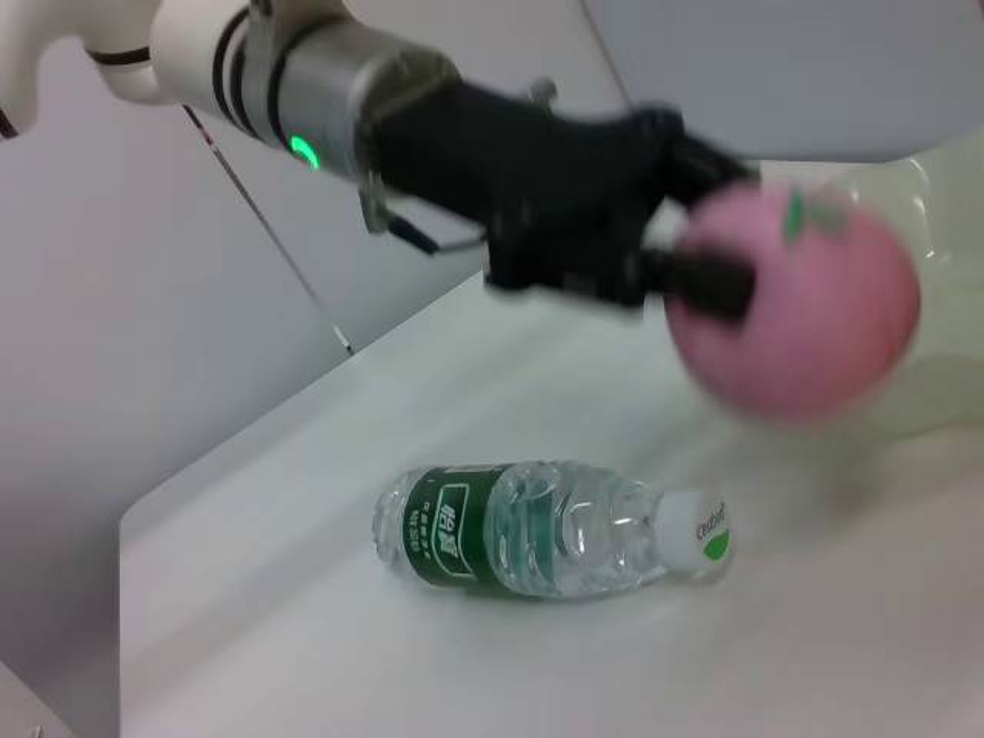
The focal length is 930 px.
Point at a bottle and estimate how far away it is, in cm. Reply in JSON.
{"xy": [541, 529], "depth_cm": 39.0}
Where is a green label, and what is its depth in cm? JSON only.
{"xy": [449, 498], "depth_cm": 42.4}
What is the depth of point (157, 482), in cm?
82.6
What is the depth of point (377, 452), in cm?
64.9
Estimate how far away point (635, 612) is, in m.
0.392
